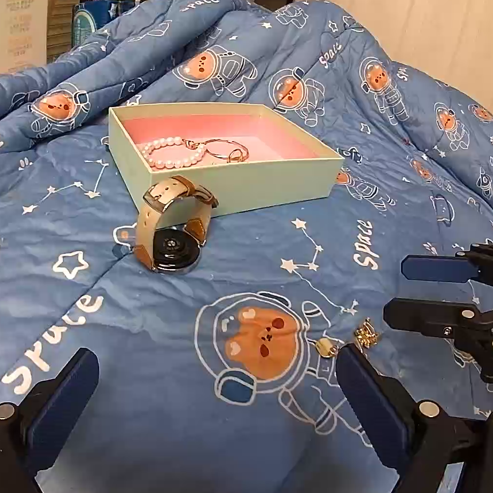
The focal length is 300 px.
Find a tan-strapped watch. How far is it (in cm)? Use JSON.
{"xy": [173, 188], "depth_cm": 16.5}
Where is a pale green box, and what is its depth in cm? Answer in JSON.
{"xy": [244, 186], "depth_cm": 23.0}
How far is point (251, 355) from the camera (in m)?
0.154
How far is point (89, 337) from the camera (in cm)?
14.1
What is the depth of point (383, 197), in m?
0.329
